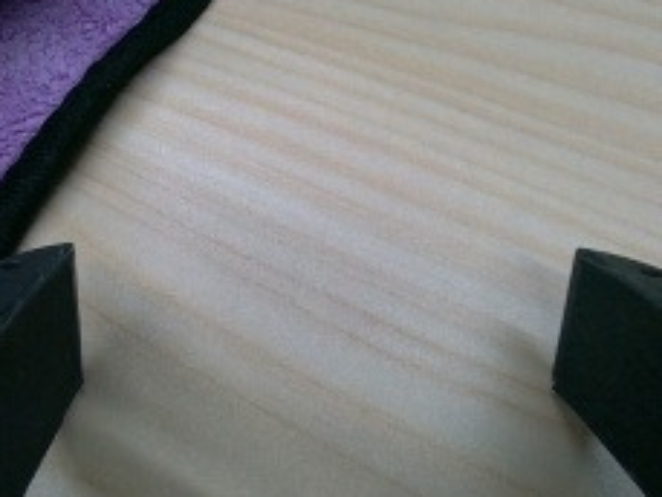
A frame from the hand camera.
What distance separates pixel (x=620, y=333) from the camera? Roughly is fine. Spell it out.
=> three inches
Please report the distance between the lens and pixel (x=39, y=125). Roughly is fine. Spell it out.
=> five inches
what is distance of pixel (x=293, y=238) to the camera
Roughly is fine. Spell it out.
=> five inches
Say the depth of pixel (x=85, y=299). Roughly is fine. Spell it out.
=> four inches
